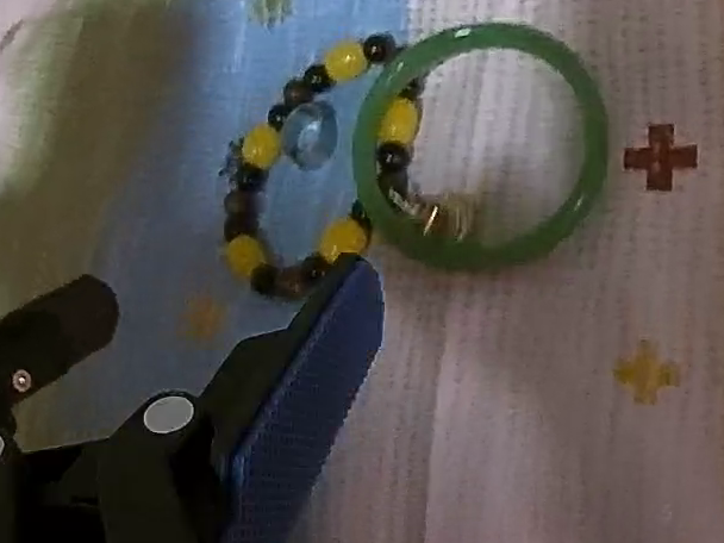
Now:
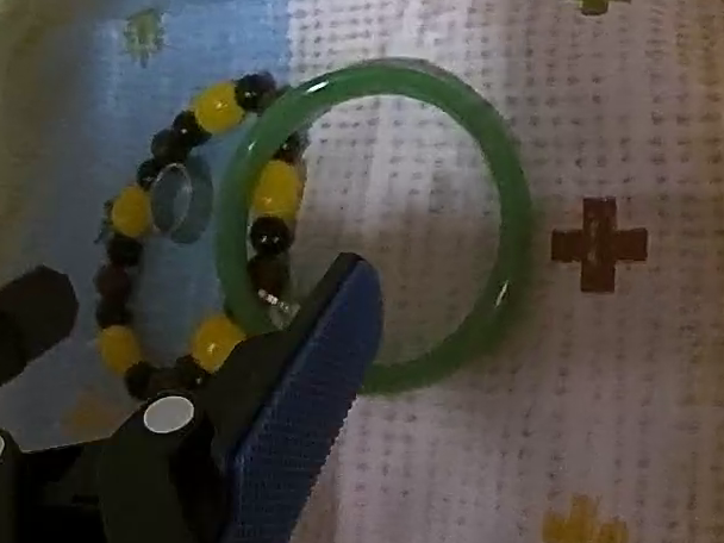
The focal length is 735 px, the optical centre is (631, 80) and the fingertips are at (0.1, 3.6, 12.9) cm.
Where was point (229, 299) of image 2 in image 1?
[357, 205]
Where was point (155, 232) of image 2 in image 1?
[283, 161]
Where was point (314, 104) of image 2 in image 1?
[430, 57]
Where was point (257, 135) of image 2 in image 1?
[381, 81]
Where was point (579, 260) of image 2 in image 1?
[645, 168]
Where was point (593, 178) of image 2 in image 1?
[657, 108]
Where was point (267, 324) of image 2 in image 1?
[392, 218]
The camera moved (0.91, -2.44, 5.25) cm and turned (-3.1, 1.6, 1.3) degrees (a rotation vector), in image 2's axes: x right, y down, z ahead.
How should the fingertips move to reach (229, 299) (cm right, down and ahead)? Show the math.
In image 1: (357, 205)
Lens distortion: too large to triangulate
Depth ~ 14.0 cm
Right of the camera ~ -8.9 cm
Down from the camera ~ 4.9 cm
From the fingertips = (right, down, depth) - fingertips = (-8.9, 4.9, 14.0) - (0.1, 3.6, 12.9) = (-9.0, 1.3, 1.1) cm
If I closed now, would that point be between the fingertips? no
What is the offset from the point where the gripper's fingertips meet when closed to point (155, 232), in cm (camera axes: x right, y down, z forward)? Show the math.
In image 1: (283, 161)
Lens distortion: too large to triangulate
Depth ~ 16.4 cm
Right of the camera ~ -12.8 cm
Down from the camera ~ 4.1 cm
From the fingertips = (right, down, depth) - fingertips = (-12.8, 4.1, 16.4) - (0.1, 3.6, 12.9) = (-12.9, 0.5, 3.5) cm
If I closed now, would that point be between the fingertips? no
